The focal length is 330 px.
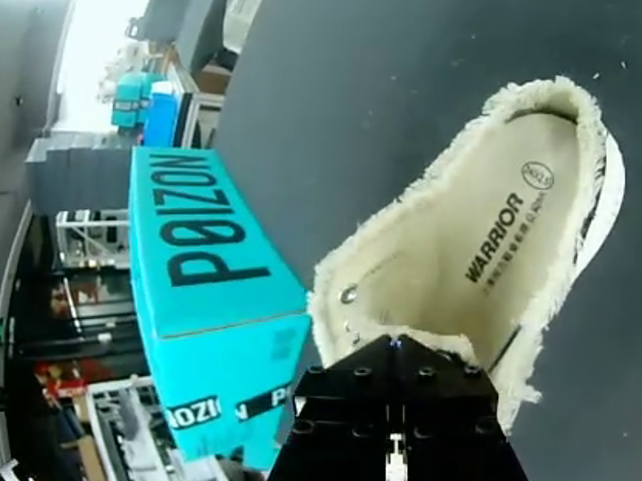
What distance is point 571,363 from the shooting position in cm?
12.7

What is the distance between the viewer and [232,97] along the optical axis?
0.508m

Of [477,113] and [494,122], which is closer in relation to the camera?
[494,122]

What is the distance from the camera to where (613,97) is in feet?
0.327

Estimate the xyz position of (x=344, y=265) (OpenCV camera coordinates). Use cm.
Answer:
(0.9, 1.0, 12.5)

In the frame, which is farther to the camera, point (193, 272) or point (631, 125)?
point (193, 272)

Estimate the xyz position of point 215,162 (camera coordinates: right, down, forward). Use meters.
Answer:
(-0.182, -0.126, 0.518)

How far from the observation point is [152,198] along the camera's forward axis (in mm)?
371

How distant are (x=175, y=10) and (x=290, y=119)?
1.880 metres

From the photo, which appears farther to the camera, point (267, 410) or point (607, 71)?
point (267, 410)

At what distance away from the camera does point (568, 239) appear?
0.087 metres

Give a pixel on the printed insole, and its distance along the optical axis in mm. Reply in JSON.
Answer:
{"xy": [508, 216], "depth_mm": 127}

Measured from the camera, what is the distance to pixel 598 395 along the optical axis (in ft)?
0.368

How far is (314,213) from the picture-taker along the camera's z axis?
1.013 ft

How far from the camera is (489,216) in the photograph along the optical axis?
0.428 feet

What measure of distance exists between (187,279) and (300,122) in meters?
0.192

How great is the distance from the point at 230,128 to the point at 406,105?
36.9 cm

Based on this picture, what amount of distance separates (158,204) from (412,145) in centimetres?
30.8
